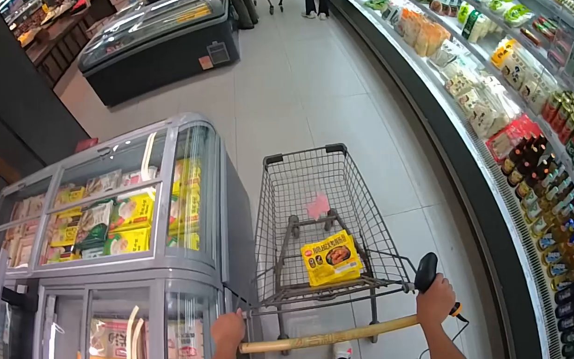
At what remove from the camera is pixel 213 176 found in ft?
4.085

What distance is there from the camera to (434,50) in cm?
186.8

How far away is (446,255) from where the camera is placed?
1.595m

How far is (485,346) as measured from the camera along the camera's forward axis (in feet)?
3.987

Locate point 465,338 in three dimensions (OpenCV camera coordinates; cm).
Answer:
(113.7, 94.9, 130.8)

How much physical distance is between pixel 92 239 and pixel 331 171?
1302 mm

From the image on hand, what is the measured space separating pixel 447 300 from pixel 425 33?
6.896 ft

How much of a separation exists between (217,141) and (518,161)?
63.48 inches

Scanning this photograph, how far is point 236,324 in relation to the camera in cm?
60.3

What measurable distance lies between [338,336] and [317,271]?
21.23 inches

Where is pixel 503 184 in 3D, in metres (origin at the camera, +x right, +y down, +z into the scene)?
(1.243, 0.002, 1.285)

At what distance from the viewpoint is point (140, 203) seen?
4.299 ft

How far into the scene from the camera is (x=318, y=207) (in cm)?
132.7

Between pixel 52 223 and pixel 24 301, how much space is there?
69.8 centimetres

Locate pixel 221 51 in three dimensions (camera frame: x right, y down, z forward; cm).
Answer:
(-69.6, -142.6, 287.4)

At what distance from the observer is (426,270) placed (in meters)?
0.605

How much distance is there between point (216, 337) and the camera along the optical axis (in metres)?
0.578
